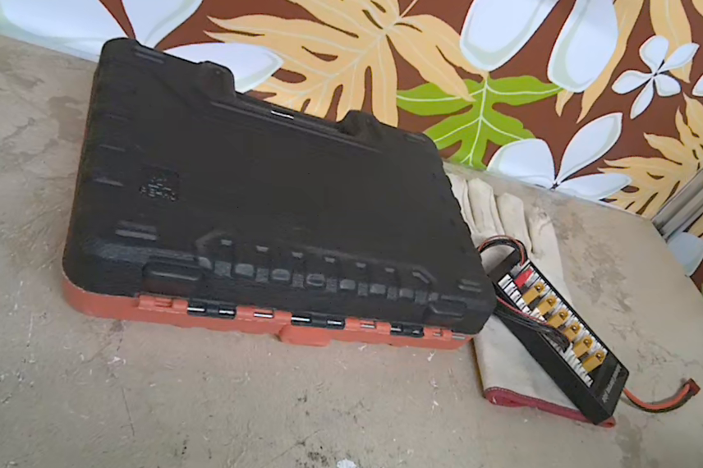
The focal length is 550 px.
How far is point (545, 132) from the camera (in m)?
0.66
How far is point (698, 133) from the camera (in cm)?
73.5
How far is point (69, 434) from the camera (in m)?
0.26
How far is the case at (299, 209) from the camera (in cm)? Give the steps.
Physical size ≈ 25.4 cm
Opposite edges: (78, 171), (470, 239)
Size in the image = sqrt((470 - 78)^2 + (239 - 171)^2) = 398 px
Distance from the camera = focal length * physical size / size in the image = 550 * 25.4 / 398 = 35.1 cm
